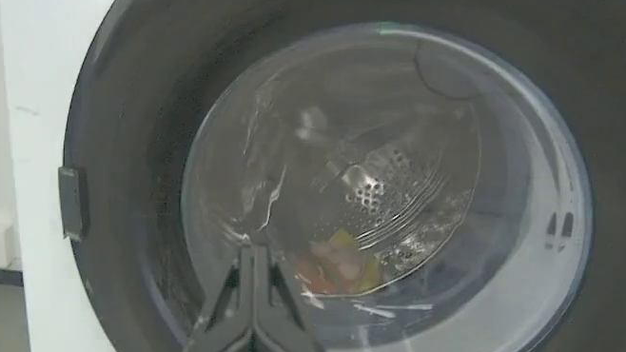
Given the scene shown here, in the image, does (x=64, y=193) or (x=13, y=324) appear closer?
(x=64, y=193)

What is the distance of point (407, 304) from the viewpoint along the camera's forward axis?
483 mm

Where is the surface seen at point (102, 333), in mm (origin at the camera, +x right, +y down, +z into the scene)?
(-215, 161, 440)

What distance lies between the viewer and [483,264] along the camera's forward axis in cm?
47.0

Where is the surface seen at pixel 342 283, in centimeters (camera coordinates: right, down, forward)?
(2.9, 11.2, 48.0)

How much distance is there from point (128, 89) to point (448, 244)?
12.89 inches

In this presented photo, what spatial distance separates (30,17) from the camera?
1.172 ft

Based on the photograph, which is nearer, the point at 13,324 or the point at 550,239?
the point at 550,239

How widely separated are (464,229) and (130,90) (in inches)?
12.96

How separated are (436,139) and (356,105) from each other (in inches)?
3.12

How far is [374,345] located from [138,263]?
0.849 feet

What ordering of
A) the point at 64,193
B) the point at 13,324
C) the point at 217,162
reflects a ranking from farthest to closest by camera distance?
the point at 13,324 → the point at 217,162 → the point at 64,193

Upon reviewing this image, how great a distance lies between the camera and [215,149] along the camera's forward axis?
41.7 centimetres

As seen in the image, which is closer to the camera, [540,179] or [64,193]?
[64,193]

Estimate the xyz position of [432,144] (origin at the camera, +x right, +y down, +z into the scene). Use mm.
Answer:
(106, -27, 440)

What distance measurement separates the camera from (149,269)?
397mm

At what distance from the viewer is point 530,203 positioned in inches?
17.78

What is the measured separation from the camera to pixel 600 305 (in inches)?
15.79

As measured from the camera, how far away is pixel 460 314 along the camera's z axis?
0.48 meters

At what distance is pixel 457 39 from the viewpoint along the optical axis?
15.06 inches

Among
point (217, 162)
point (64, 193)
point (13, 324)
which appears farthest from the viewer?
point (13, 324)

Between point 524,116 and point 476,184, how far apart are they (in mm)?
71

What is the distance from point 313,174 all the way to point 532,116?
193mm
